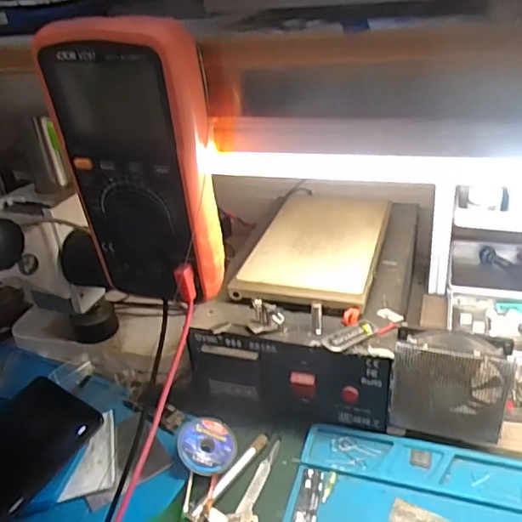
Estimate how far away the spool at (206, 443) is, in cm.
41.3
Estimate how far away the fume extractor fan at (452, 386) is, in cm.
39.8
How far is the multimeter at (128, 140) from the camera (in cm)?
32.8
